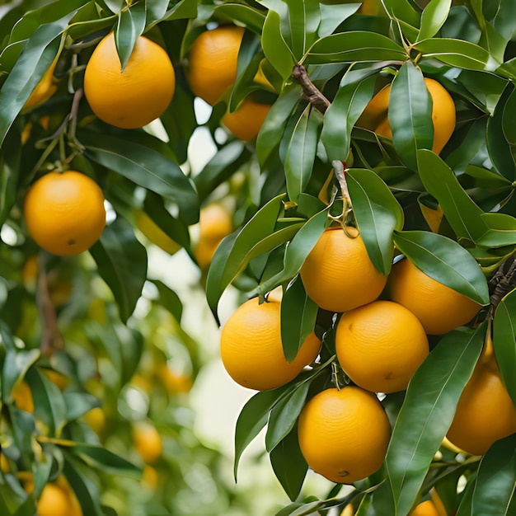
[INFO] gripper opening for the pointed oval leaf at pixel <375, 215>: 3.3 centimetres
[INFO] gripper opening for the ripe orange at pixel <261, 347>: 6.8 centimetres
[INFO] gripper opening for the glossy green leaf at pixel <143, 169>: 3.6 centimetres
[INFO] est. length of the glossy green leaf at pixel <143, 169>: 12.8 centimetres
[INFO] real length of the green leaf at pixel <429, 412>: 13.6 centimetres
[INFO] camera range to the pointed oval leaf at pixel <375, 215>: 80.7 centimetres
